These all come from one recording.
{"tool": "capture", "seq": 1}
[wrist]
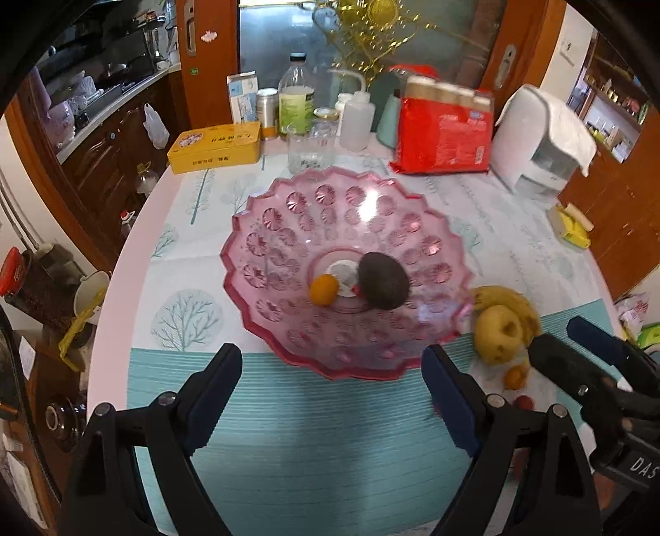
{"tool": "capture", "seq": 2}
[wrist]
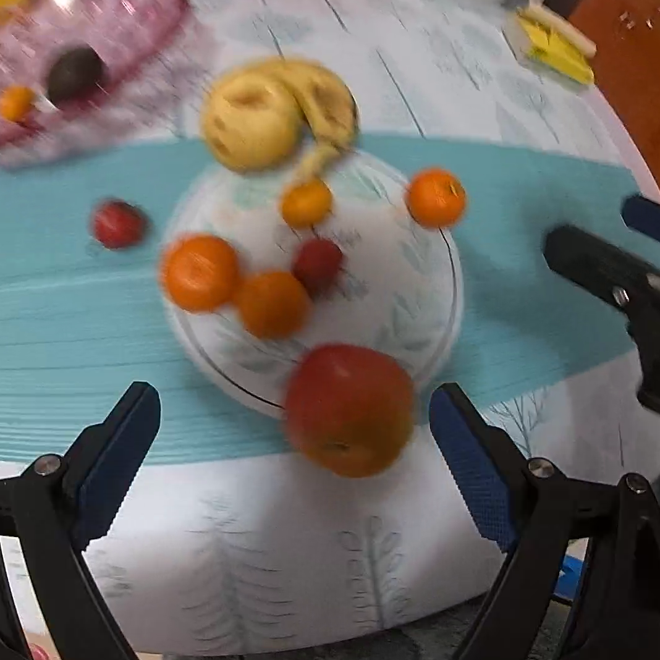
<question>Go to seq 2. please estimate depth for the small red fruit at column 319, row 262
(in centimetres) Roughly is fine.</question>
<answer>21 centimeters.</answer>
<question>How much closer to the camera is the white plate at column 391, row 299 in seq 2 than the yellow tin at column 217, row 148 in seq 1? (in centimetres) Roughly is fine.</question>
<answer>15 centimeters.</answer>
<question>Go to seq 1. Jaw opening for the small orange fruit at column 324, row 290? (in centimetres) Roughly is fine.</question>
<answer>3 centimeters.</answer>
